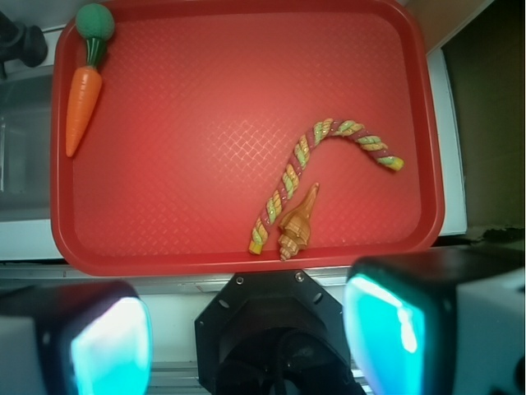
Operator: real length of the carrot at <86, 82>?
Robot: Around 0.096 m
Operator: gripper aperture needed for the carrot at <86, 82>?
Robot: Around 0.025 m
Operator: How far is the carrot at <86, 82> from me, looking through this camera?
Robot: Around 0.273 m
